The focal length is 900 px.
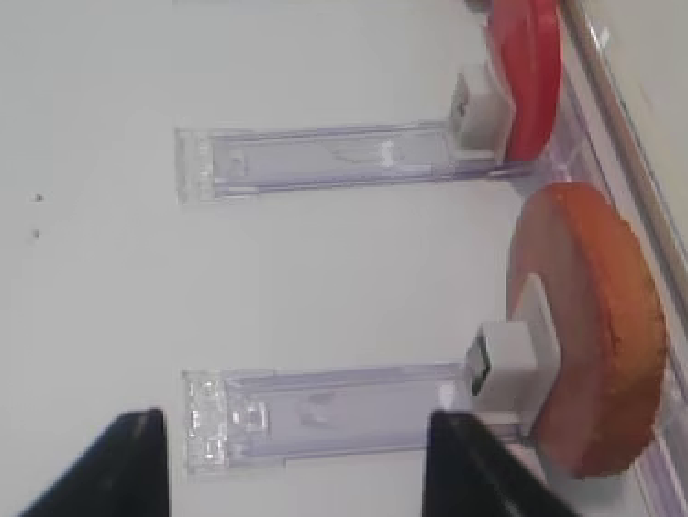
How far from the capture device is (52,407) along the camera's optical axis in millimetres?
336

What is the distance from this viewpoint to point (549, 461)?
33.6 cm

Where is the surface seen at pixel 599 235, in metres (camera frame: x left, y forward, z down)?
(-0.076, 0.274, -0.007)

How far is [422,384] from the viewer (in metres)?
0.350

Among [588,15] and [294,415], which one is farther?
[588,15]

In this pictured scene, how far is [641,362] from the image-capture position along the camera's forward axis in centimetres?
26.2

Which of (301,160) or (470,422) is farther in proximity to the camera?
(301,160)

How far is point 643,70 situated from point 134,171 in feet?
0.827

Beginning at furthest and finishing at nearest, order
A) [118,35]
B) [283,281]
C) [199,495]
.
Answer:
[118,35] > [283,281] > [199,495]

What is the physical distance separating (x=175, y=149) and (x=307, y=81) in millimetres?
76

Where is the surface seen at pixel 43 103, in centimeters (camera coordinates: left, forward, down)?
(14.5, 42.4, -7.5)

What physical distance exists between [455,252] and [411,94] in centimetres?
9.3

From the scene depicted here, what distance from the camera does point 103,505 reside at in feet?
0.293

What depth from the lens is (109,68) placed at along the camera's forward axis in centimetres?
44.0

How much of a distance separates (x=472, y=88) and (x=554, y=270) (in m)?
0.117

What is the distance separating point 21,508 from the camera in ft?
1.032

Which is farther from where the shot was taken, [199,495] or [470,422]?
[199,495]

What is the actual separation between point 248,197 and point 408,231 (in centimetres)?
7.2

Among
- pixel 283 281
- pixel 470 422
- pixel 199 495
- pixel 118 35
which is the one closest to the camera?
pixel 470 422

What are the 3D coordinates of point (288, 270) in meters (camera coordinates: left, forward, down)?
(0.023, 0.377, 0.005)

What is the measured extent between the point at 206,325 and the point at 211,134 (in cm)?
10.3

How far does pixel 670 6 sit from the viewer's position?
477 millimetres

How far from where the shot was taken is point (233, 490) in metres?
0.322
